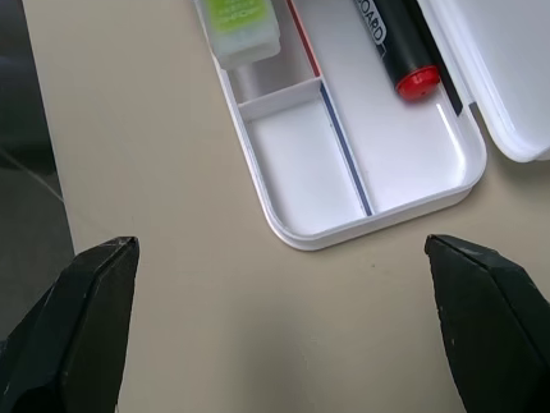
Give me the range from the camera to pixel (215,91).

22.4 centimetres

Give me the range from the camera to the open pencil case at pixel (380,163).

20.6 centimetres

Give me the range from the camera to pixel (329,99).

20.8 centimetres

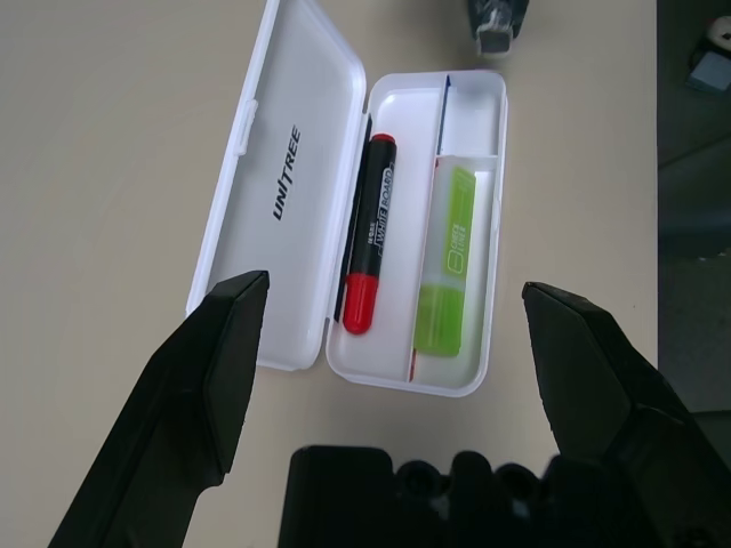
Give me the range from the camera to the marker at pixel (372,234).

26.4 centimetres

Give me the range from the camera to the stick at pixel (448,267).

24.3 centimetres

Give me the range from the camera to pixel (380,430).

24.3 centimetres

